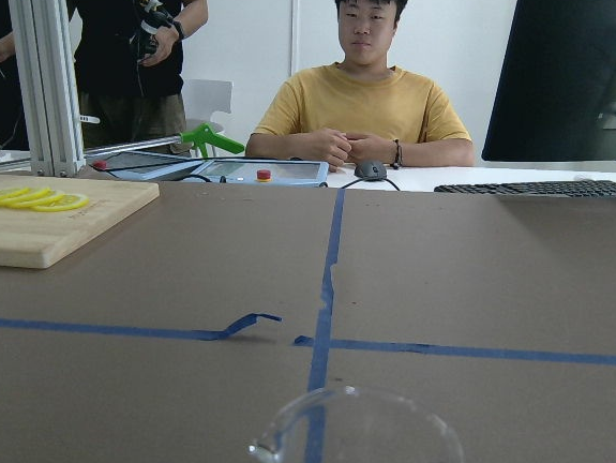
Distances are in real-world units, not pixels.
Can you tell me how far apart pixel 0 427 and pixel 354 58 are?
4.534 feet

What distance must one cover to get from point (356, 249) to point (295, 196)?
191 mm

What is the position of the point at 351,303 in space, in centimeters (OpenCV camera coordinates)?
(3.3, 5.4, 37.4)

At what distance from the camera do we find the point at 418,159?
1.314 m

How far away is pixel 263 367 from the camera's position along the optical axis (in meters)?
0.297

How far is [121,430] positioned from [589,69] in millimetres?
738

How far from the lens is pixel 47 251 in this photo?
0.418 m

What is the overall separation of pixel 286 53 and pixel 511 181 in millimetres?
1580

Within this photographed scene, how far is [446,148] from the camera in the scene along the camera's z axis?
1.345 meters

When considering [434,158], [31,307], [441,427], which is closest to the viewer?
[441,427]

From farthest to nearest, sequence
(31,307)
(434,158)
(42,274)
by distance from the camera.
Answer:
(434,158), (42,274), (31,307)

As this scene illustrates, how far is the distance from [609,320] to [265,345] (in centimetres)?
24.8

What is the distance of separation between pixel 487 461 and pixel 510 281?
217mm

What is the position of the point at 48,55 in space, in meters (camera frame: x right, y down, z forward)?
(-0.335, -0.228, 0.638)

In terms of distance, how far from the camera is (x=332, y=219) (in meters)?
0.565

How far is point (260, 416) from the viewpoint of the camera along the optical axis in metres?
0.257

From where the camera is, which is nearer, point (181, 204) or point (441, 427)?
point (441, 427)

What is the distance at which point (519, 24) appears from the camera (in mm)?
646

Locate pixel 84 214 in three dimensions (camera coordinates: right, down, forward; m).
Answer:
(-0.227, -0.017, 0.504)

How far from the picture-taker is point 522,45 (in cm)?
65.7

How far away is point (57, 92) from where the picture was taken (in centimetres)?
65.3

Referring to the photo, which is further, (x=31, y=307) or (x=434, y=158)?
(x=434, y=158)
